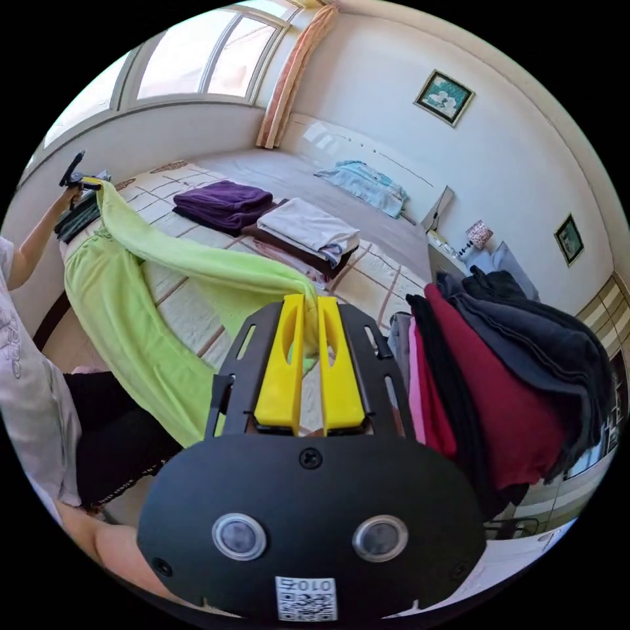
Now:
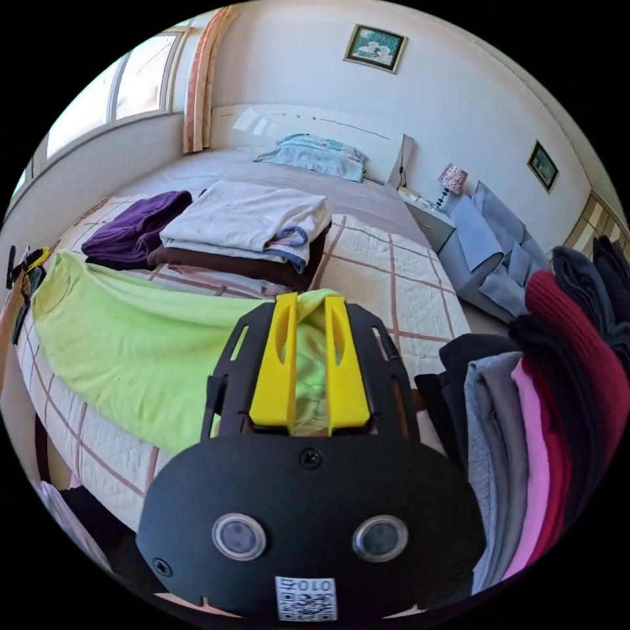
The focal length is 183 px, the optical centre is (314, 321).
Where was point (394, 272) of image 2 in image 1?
[391, 290]
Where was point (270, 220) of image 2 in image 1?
[325, 236]
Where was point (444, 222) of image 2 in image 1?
[460, 270]
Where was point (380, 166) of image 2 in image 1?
[418, 208]
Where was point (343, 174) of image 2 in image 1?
[383, 208]
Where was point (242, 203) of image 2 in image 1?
[310, 219]
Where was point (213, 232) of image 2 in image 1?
[293, 232]
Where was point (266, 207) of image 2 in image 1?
[324, 227]
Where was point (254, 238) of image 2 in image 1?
[315, 243]
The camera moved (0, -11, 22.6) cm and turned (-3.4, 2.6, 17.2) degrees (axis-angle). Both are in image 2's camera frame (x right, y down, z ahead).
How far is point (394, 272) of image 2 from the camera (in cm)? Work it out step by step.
In image 1: (391, 290)
Lens distortion: small
With the camera's turn undone = (391, 290) rotated by (3.4, -2.6, -17.2) degrees = (369, 259)
Parallax in x = 369 - 394 = -25 px
Pixels from centre = 369 - 314 = 55 px
Depth = (focal length * move right - pixels from centre * move ahead) / parallax = (183 * 0 - 55 * 22.6) / (-25) = (0 - 1243) / (-25) = -1243 / (-25) = 49.7 cm
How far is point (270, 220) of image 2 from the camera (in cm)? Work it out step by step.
In image 1: (325, 236)
Lens distortion: too large to triangulate
Depth by eye: about 25.9 cm
